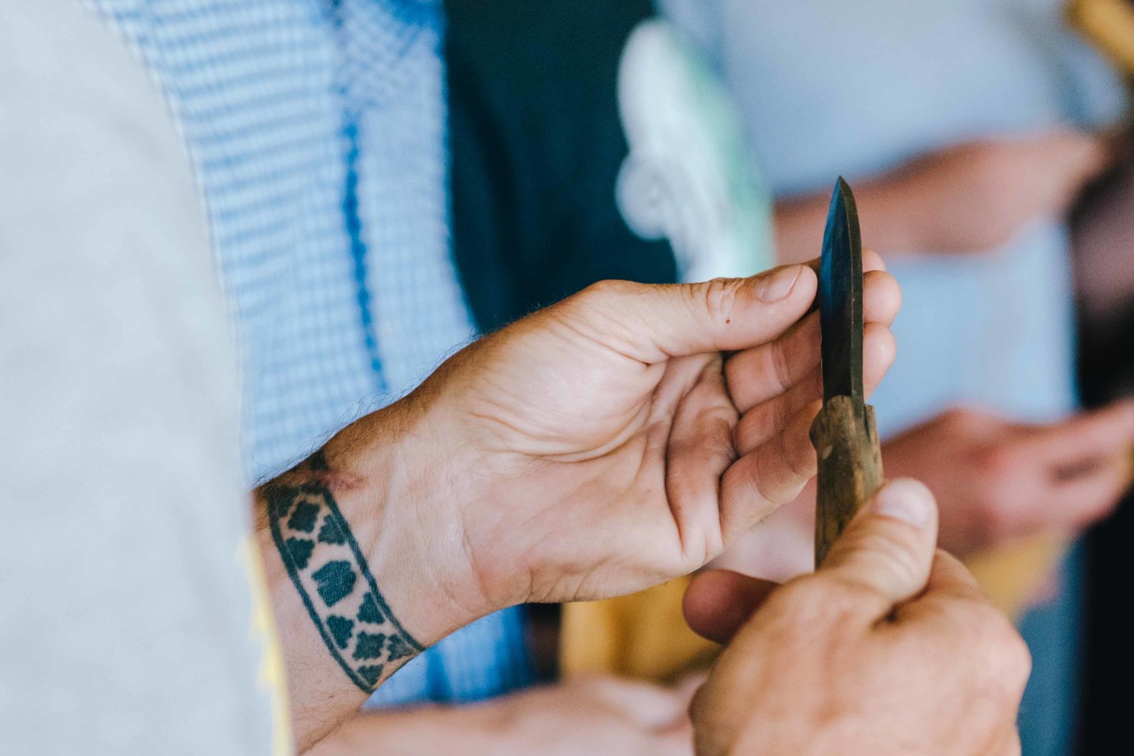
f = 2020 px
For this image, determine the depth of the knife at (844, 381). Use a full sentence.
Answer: The depth at the knife at (844, 381) is 59.2 cm.
